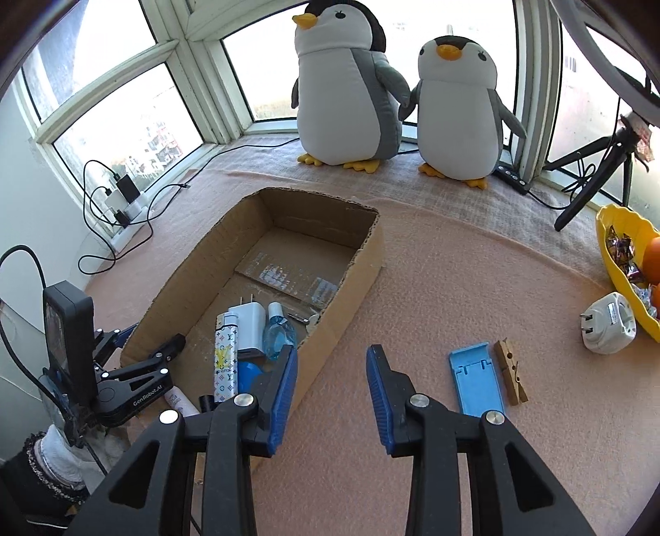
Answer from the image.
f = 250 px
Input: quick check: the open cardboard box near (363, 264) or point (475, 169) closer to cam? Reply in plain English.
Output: Looking at the open cardboard box near (363, 264) and point (475, 169), what sits nearer the lens is the open cardboard box near (363, 264).
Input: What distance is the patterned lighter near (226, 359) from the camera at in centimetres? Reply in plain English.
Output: The z-distance from the camera to the patterned lighter near (226, 359) is 19.2cm.
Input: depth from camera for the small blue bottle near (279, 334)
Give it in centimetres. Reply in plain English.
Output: The image puts the small blue bottle near (279, 334) at a depth of 21.4cm.
